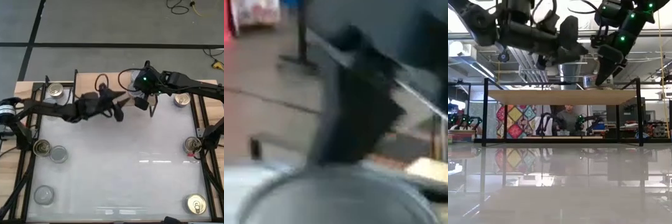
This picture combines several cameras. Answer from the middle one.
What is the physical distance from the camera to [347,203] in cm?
19.0

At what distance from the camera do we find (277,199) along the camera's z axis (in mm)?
190

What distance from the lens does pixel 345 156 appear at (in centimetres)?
22.4

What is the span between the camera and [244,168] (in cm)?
27.6

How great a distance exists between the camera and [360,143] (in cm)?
22.7

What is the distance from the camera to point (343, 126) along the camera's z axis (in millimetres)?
216

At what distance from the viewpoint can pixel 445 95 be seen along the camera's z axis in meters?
0.172
